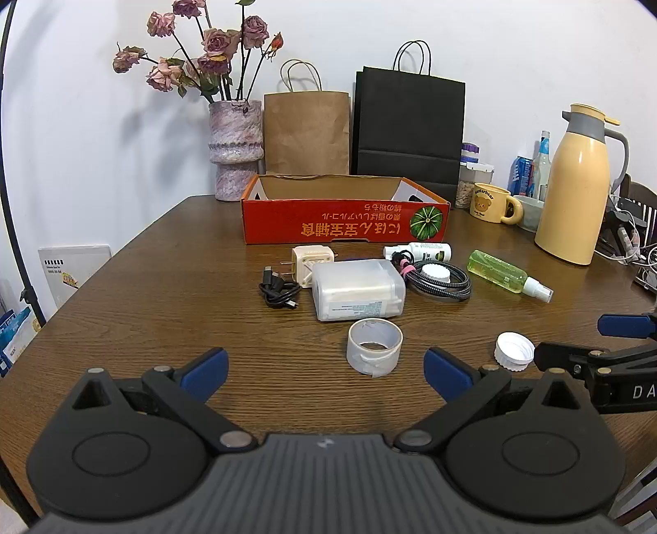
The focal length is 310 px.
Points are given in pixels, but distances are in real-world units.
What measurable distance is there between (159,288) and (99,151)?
72.7 cm

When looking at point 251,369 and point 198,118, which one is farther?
point 198,118

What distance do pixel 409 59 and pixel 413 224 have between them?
51.6 cm

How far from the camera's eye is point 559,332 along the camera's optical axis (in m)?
0.28

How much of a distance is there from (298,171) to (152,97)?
48.6 centimetres

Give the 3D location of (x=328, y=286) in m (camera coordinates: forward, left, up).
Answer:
(0.281, -0.001, -0.011)

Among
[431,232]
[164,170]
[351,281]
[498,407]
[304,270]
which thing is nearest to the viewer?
[498,407]

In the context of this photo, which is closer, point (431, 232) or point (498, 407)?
point (498, 407)

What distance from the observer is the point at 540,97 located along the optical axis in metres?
0.67

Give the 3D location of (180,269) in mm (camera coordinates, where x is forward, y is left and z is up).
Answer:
(381, 198, 6)

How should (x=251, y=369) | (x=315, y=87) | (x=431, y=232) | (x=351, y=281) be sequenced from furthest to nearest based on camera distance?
(x=315, y=87) > (x=431, y=232) > (x=351, y=281) > (x=251, y=369)

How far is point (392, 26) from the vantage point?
592 millimetres

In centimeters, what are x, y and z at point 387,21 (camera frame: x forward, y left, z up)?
(58.6, -15.8, 65.6)

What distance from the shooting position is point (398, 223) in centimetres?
47.0

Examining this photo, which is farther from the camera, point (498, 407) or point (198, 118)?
point (198, 118)

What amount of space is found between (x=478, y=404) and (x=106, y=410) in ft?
0.32

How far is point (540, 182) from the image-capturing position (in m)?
0.74

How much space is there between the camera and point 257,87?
66.5cm

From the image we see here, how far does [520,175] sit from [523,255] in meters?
0.43

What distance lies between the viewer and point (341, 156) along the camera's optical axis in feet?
2.28

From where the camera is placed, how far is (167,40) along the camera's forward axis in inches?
22.34

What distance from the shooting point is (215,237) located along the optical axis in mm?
486

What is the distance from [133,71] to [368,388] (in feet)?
3.15
